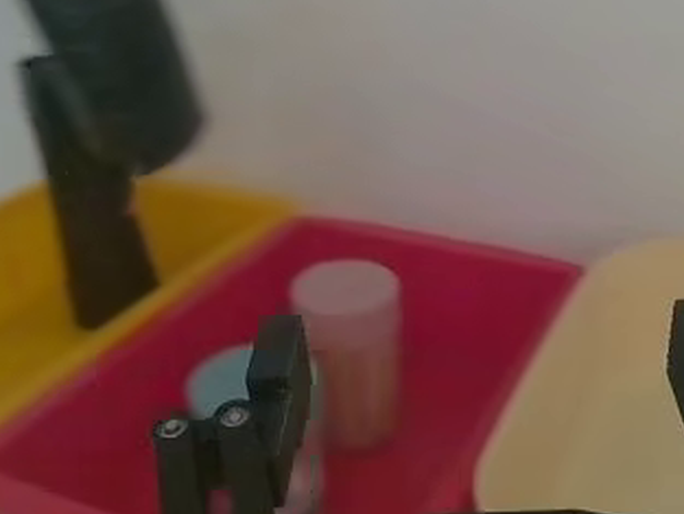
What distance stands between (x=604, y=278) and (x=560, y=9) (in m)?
0.144

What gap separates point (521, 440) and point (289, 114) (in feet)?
0.943

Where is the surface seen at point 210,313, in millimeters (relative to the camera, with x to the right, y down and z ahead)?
(-63, 27, 442)

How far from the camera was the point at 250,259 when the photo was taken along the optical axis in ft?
1.532

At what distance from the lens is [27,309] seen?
1.864 ft

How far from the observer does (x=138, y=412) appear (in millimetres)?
408

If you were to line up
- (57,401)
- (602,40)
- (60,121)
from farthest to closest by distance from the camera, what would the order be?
(60,121) → (602,40) → (57,401)

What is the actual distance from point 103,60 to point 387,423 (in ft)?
0.688

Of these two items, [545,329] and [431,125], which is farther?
[431,125]

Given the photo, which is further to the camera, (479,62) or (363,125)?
(363,125)

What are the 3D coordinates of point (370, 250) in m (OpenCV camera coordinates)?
(0.017, -0.004, 0.482)

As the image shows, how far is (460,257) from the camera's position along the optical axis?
455 millimetres

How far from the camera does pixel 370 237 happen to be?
480 mm

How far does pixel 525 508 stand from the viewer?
0.345 meters

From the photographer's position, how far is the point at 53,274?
23.21 inches

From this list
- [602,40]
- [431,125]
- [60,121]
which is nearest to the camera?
[602,40]

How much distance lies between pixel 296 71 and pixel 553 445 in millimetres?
280

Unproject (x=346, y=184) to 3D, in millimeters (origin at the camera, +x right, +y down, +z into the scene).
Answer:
(4, -47, 551)

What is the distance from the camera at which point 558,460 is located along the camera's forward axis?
1.263ft

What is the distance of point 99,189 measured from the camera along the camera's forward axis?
1.627ft

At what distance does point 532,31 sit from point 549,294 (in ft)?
0.467

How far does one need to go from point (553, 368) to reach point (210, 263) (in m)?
0.192
